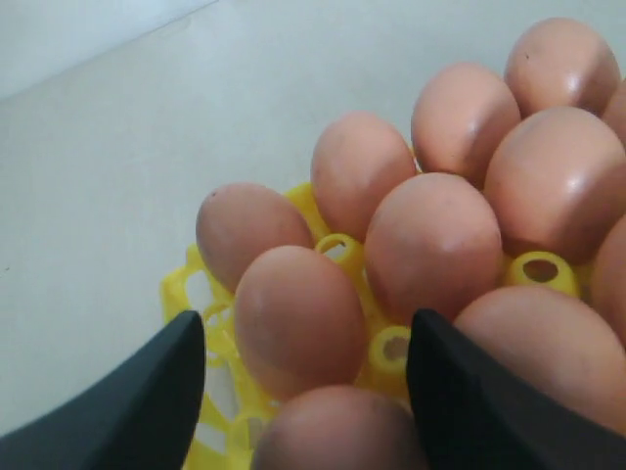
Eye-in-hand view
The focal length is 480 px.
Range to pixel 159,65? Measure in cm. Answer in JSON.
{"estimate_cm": 54.0}
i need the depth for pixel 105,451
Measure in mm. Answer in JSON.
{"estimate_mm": 65}
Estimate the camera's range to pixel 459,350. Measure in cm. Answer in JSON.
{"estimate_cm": 9.4}
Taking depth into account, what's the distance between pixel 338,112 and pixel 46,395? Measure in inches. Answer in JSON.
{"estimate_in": 9.5}
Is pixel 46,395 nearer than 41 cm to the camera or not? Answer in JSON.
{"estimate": true}
